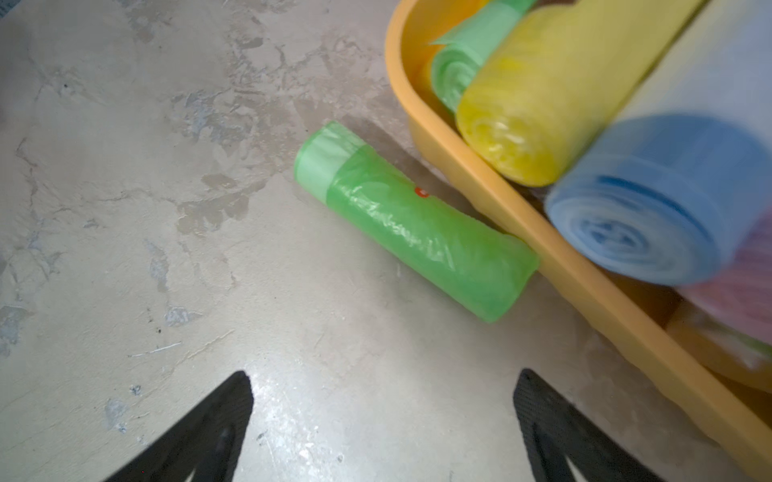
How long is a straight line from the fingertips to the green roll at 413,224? Approximately 88 mm.
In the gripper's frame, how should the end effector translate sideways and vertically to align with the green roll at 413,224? 17 mm to the right, then 24 mm up.
